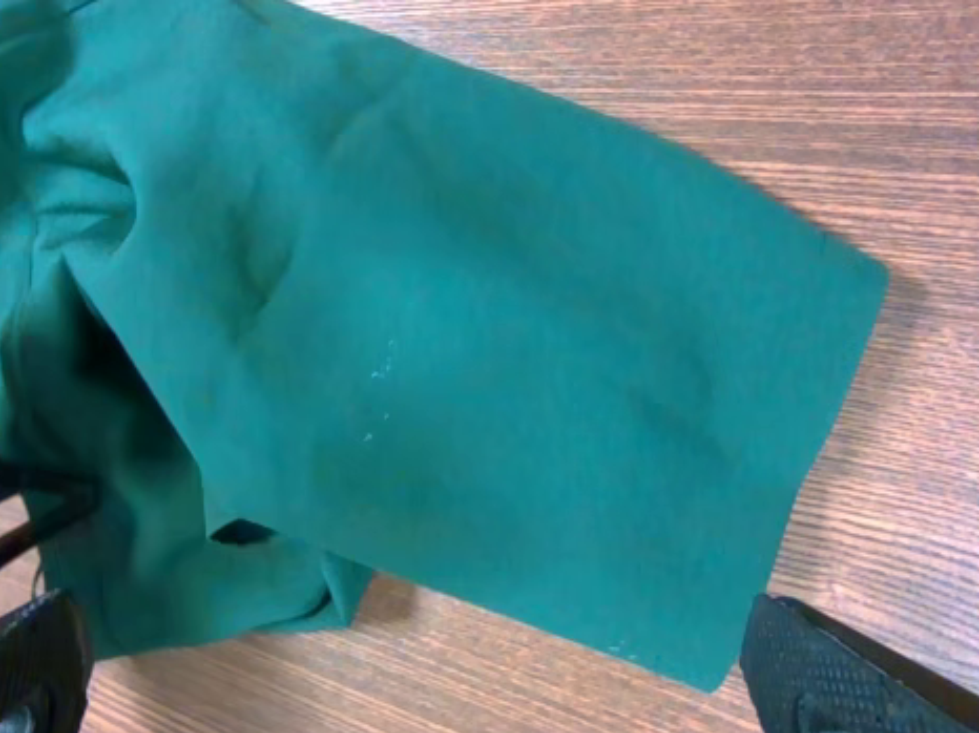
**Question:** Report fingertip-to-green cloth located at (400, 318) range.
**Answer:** 170 millimeters

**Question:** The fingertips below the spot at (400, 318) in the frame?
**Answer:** yes

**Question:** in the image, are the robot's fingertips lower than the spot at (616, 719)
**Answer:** no

